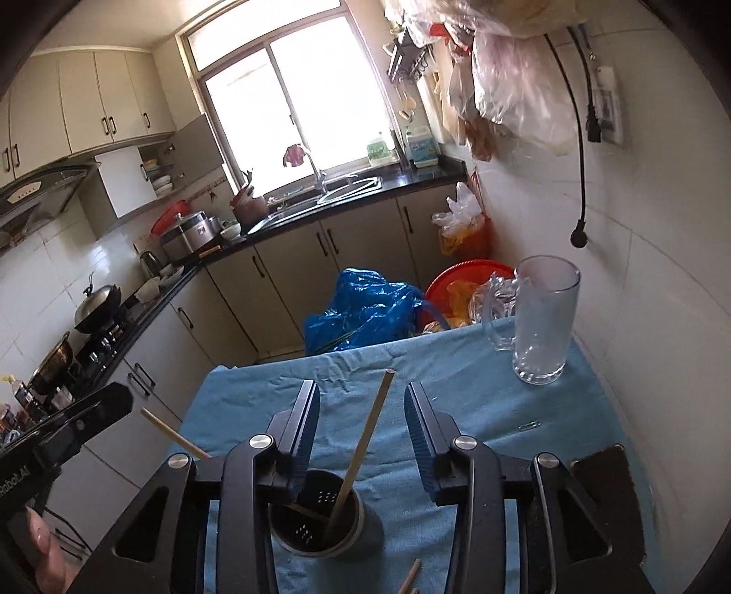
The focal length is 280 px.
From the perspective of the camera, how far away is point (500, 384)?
33.7cm

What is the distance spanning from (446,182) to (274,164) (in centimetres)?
119.5

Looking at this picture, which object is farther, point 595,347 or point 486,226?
point 486,226

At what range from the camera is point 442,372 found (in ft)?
1.284

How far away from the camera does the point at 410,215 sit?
1202 millimetres

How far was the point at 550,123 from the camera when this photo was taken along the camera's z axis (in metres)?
0.296

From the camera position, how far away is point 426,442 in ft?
0.270

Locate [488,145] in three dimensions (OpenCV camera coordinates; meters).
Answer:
(0.383, -0.509, 0.661)

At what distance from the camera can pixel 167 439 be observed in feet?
2.980

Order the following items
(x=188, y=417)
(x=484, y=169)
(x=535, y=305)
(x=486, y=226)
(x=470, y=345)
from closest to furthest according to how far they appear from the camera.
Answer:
(x=535, y=305)
(x=470, y=345)
(x=188, y=417)
(x=484, y=169)
(x=486, y=226)

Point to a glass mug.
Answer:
[544, 320]

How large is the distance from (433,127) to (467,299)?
1048 millimetres

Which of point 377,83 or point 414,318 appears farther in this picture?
point 377,83

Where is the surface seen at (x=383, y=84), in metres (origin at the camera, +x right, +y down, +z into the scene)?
(0.140, -1.363, 1.230)

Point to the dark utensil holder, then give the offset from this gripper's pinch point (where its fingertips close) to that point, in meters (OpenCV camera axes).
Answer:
(320, 517), offset (-0.034, 0.131, 0.060)

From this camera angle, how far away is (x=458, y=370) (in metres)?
0.382

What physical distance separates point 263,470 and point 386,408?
31.8cm

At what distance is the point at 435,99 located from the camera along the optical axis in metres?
0.950

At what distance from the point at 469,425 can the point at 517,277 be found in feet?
0.608
